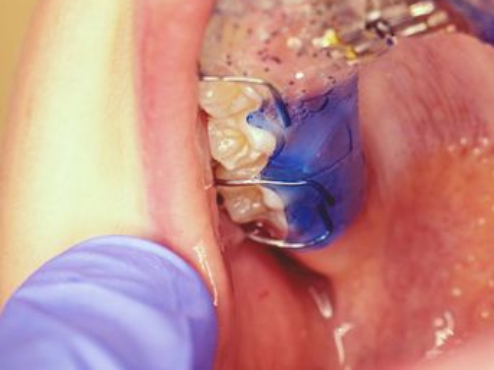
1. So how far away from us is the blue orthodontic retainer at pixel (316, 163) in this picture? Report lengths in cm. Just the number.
20.6
